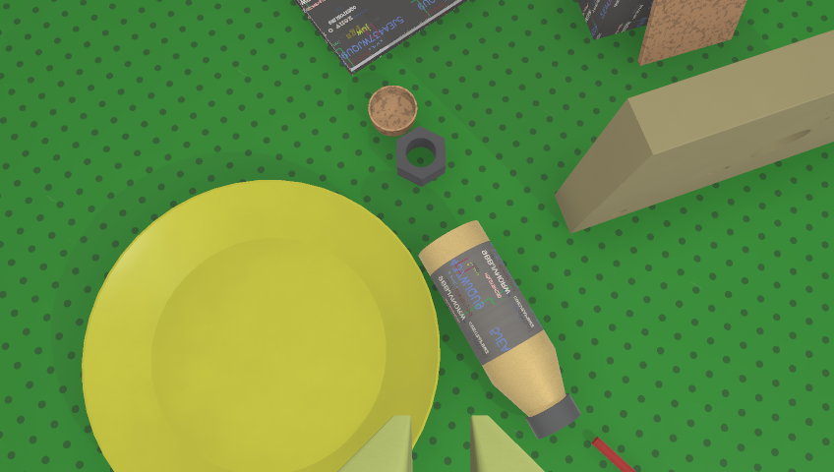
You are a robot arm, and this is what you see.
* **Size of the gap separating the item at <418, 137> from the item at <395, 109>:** 0.5 cm
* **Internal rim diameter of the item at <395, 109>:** 3.1 cm
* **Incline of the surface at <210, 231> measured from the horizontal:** 32°
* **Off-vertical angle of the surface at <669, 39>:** 19°
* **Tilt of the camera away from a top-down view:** 13°
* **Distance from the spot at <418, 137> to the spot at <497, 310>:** 12.8 cm
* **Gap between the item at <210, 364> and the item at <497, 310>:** 0.4 cm
